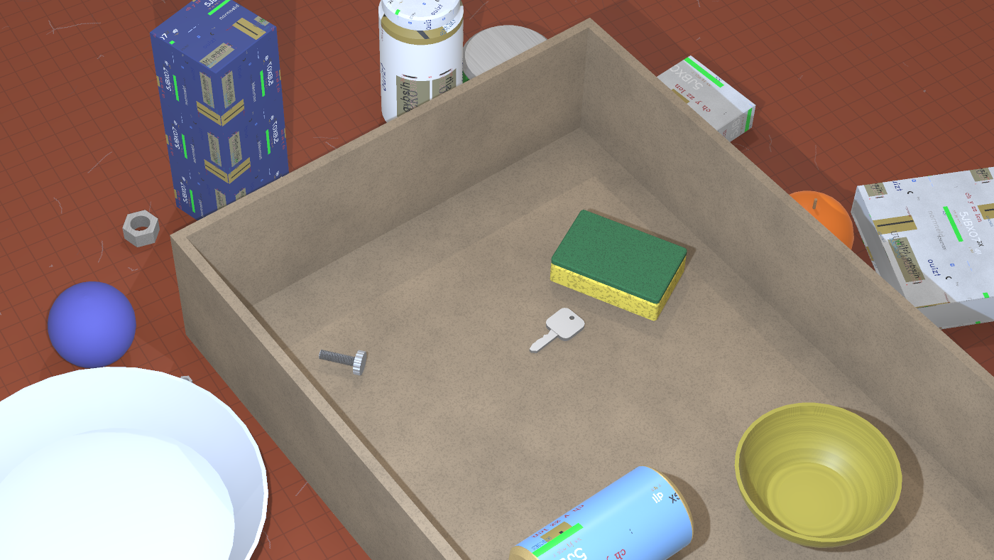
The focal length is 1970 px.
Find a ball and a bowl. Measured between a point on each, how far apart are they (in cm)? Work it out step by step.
Ball: at (91, 325), depth: about 148.0 cm
Bowl: at (817, 475), depth: about 147.2 cm
Difference across the image: about 55.5 cm
Depth difference = 148.0 - 147.2 = 0.8 cm
Straight-line distance = sqrt(difference across the image^2 + depth difference^2) = sqrt(55.5^2 + 0.8^2) = 55.5 cm
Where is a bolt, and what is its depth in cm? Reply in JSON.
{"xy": [346, 359], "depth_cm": 152.0}
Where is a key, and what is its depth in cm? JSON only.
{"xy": [559, 328], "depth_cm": 155.5}
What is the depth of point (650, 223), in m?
1.632
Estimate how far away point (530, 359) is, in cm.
154.0
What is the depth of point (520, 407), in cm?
151.0
